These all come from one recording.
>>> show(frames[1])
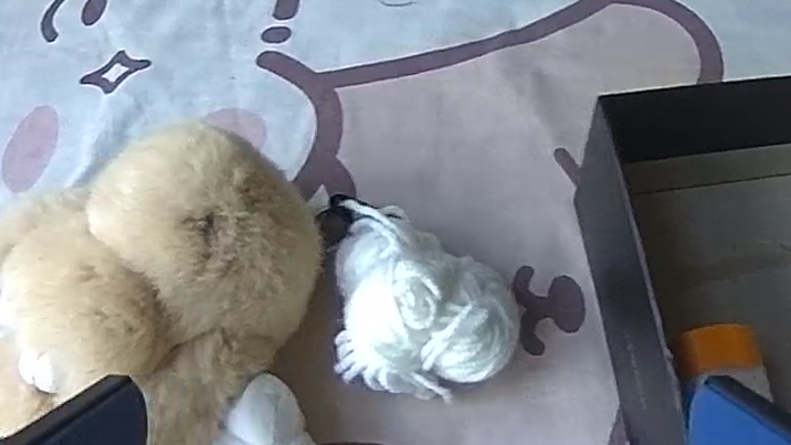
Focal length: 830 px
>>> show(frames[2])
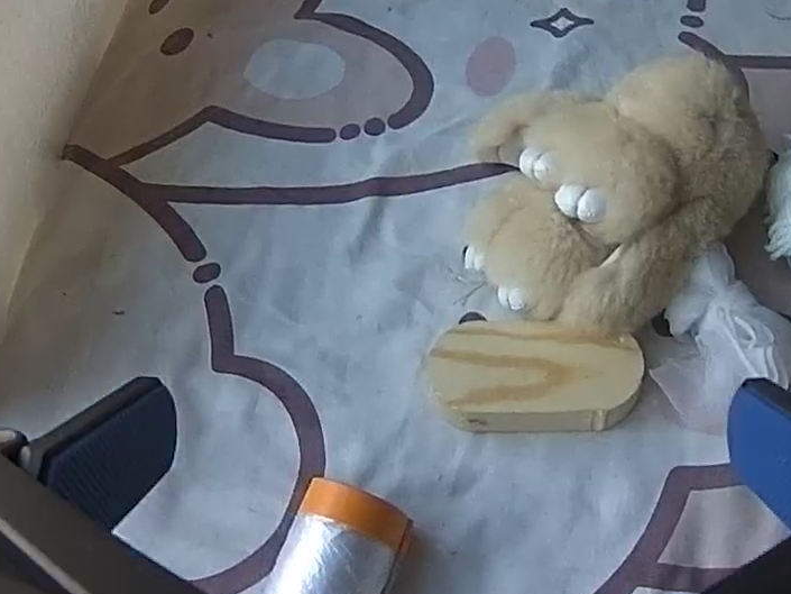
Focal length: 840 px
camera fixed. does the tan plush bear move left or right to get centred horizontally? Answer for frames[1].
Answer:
Right
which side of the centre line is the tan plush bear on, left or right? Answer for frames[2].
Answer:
Right
